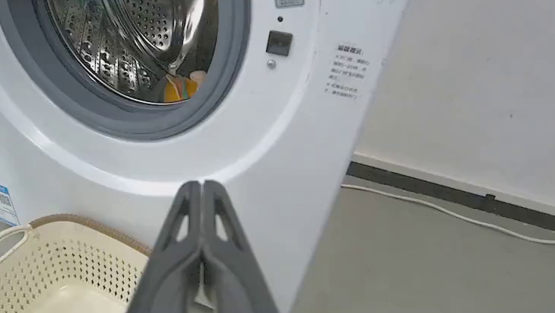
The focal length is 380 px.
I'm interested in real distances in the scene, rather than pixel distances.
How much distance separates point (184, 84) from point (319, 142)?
1.172ft

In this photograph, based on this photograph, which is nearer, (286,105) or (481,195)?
(286,105)

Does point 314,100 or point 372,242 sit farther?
point 372,242

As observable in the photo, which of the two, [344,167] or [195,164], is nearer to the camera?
[344,167]

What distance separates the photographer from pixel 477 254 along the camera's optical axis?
0.90 m

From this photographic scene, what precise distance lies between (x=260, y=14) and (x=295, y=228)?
251mm

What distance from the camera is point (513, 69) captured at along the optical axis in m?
0.84

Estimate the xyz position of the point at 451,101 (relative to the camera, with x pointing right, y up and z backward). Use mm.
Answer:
(366, 116, -900)

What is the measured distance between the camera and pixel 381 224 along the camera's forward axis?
929 mm

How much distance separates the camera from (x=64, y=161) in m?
0.52

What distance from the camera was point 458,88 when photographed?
88.4 cm

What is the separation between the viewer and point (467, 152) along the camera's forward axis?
950mm

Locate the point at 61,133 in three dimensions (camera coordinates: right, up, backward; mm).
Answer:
(-321, 36, -508)

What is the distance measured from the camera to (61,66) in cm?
49.7

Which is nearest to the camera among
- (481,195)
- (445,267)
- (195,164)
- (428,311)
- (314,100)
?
(314,100)

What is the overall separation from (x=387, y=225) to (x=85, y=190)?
0.68m

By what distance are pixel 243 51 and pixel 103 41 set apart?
506 mm

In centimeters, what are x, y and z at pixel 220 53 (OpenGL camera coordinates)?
(-6.0, 10.8, -39.2)

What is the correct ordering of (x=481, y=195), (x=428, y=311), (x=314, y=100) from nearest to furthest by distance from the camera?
1. (x=314, y=100)
2. (x=428, y=311)
3. (x=481, y=195)

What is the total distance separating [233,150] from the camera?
452mm

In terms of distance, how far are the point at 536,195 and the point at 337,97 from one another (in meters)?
0.81

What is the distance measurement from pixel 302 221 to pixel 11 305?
47.8 cm

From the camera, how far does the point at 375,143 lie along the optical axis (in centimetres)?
99.1
